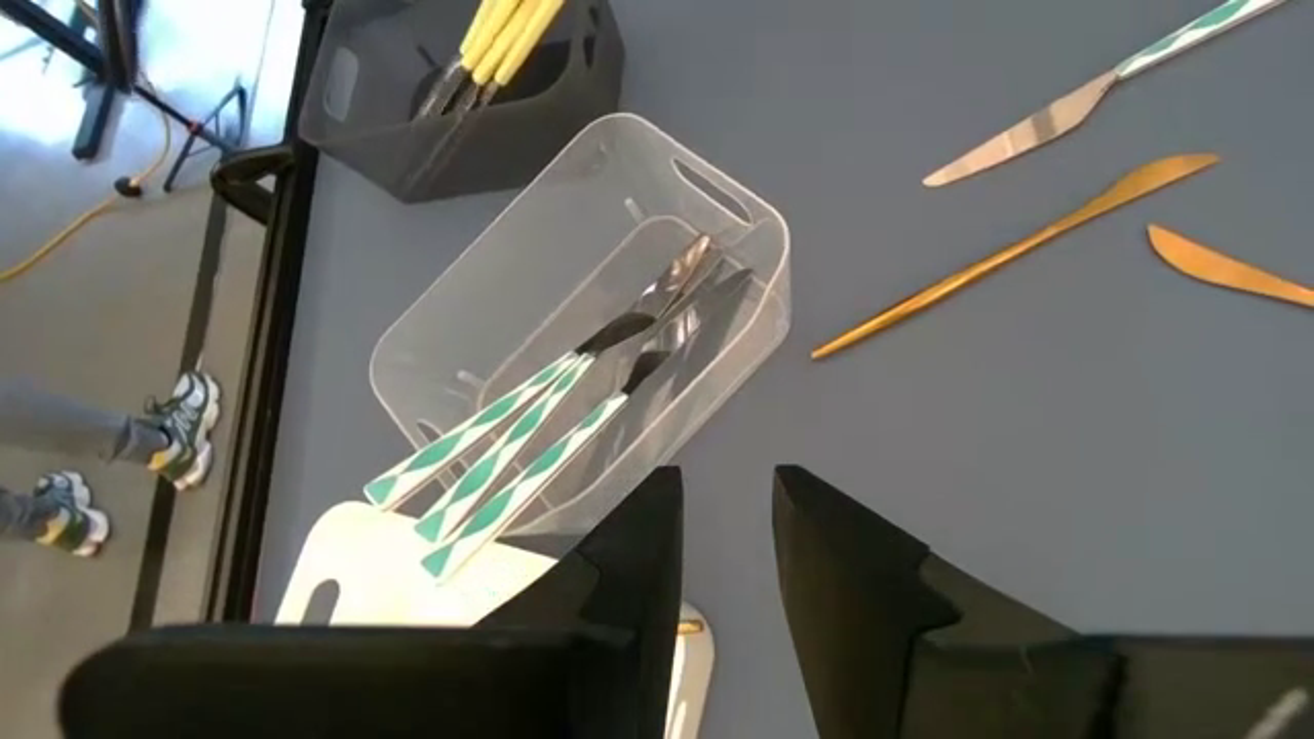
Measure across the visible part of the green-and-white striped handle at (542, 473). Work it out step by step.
Actual span ≈ 11.4 cm
Edges: (431, 574), (626, 398)
Apparent span = sqrt((626 - 431)^2 + (574 - 398)^2) = 263 px
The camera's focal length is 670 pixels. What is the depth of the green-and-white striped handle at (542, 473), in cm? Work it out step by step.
Depth = focal length * actual span / apparent span = 670 * 11.4 / 263 = 29.0 cm
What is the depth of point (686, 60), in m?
0.446
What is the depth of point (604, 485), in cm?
31.3
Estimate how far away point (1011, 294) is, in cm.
33.0
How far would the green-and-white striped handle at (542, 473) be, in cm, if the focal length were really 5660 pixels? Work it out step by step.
Depth = focal length * actual span / apparent span = 5660 * 11.4 / 263 = 245.3 cm
